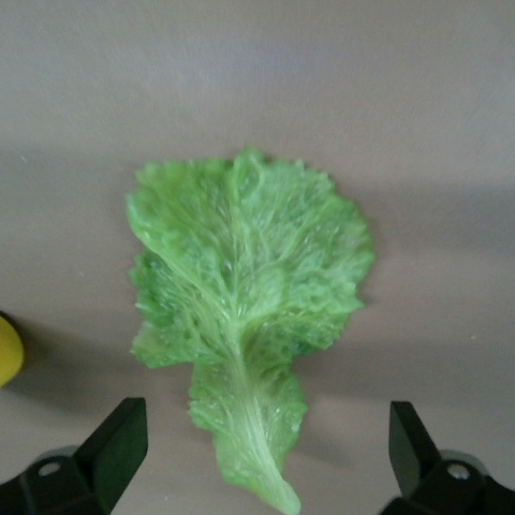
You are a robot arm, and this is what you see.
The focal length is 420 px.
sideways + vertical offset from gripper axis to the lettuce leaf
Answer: 0.5 in left, 1.4 in up
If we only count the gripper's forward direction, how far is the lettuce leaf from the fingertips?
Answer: Roughly 1.3 in
